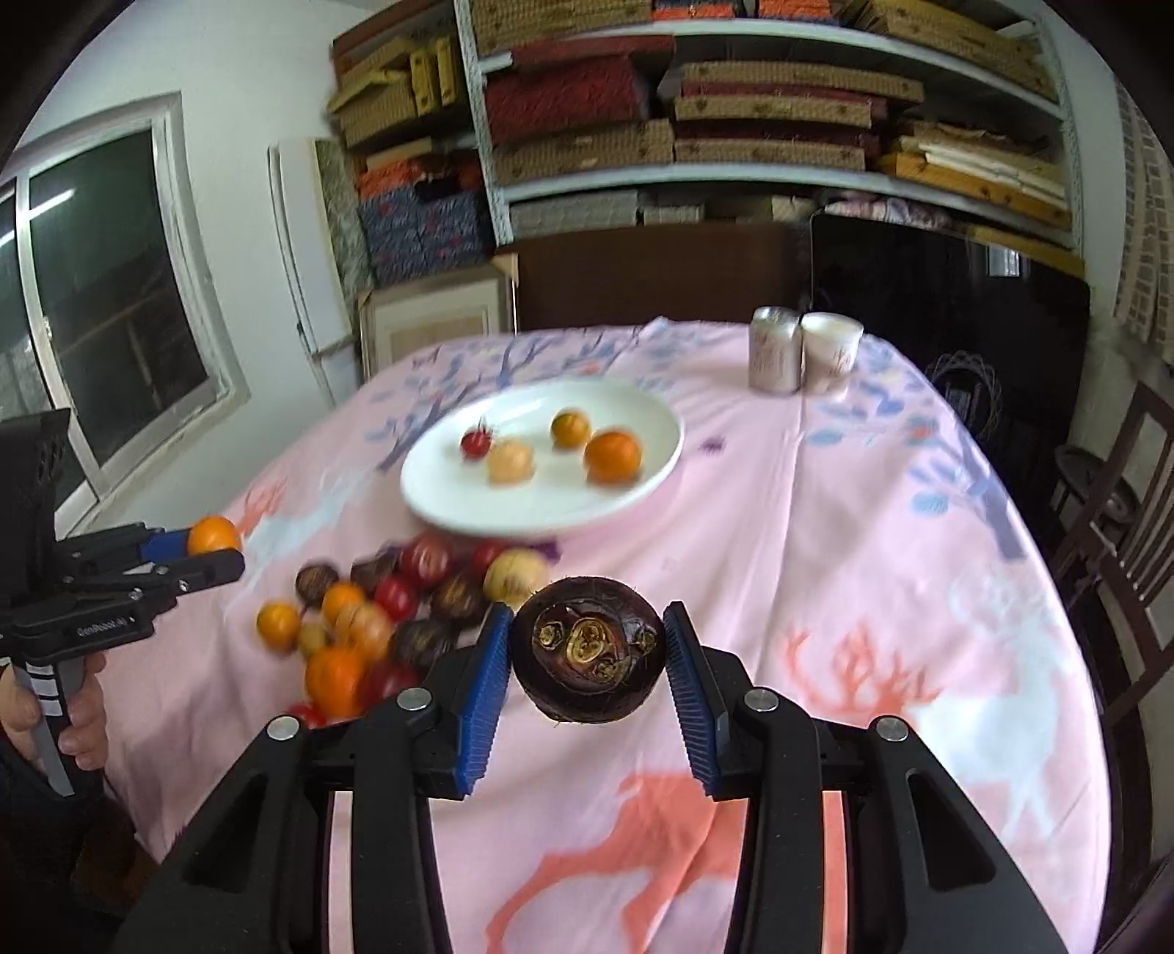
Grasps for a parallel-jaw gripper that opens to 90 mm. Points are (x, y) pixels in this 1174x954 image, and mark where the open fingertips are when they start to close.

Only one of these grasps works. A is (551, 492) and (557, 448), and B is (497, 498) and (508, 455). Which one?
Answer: B

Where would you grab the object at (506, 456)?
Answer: [[475, 476], [550, 467]]

